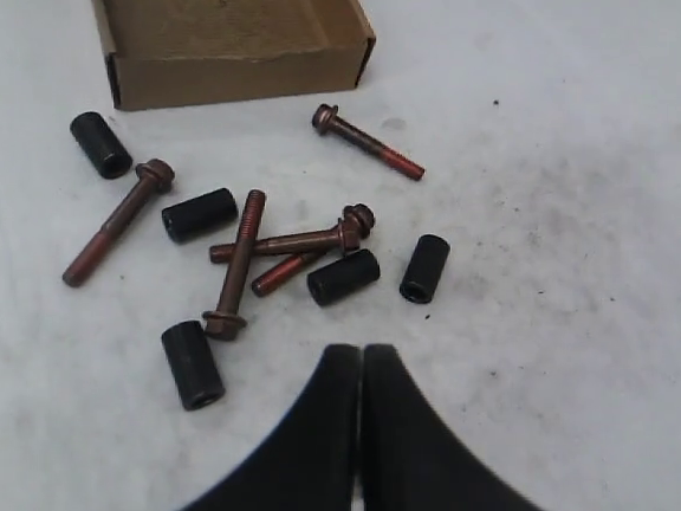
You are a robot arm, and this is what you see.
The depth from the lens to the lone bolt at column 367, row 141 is 13.4 in.
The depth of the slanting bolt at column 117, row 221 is 11.1 in.
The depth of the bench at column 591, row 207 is 14.0 in.
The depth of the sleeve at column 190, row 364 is 9.7 in.
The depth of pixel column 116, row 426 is 9.6 in.
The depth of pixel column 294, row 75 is 13.2 in.
